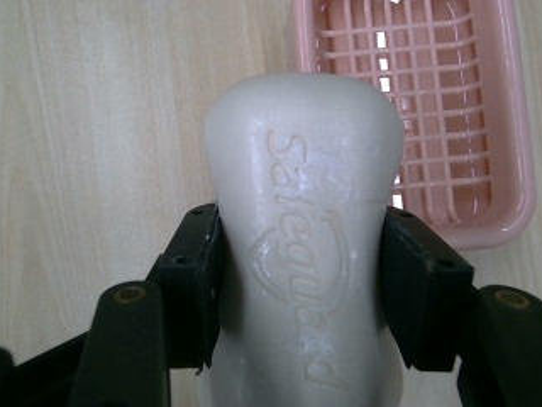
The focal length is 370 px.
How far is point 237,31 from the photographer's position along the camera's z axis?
6.88 inches

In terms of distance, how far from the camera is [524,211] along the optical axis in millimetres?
138

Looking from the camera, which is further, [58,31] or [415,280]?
[58,31]

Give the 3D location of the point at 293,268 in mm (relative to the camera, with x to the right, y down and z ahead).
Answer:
(4, 13, 72)

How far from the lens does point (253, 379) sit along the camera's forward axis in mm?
73

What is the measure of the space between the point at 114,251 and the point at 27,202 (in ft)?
0.158

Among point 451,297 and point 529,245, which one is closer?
point 451,297

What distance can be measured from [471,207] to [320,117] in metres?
0.114

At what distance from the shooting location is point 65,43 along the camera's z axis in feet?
0.573

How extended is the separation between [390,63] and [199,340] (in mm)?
147

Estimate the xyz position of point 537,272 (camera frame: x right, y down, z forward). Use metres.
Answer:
(0.122, 0.032, 0.171)

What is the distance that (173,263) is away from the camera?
0.068m

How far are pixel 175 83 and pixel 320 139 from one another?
0.404 ft

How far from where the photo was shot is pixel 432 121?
16.3 centimetres

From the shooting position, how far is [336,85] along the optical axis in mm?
77

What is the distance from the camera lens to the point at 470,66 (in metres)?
0.158
